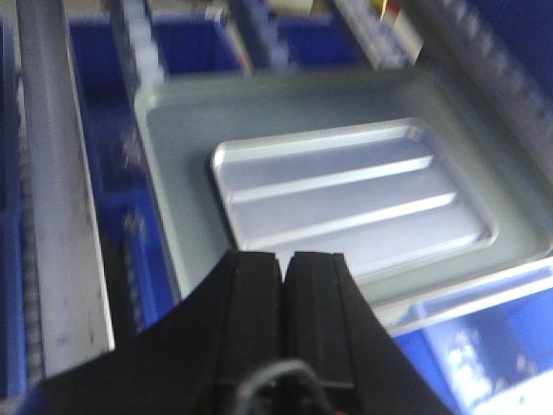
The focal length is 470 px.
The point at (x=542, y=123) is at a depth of 498 millimeters.
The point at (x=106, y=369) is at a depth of 65 millimeters.
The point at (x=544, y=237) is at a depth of 424 millimeters.
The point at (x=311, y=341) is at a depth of 80 millimeters.
